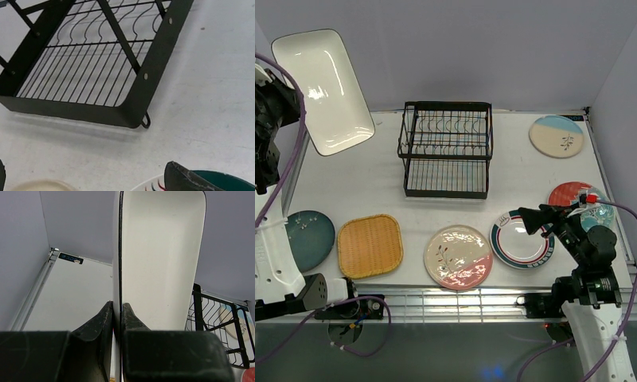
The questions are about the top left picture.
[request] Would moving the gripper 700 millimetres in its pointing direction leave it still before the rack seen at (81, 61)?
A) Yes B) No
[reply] B)
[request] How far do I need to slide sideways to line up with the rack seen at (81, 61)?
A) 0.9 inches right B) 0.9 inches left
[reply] B)
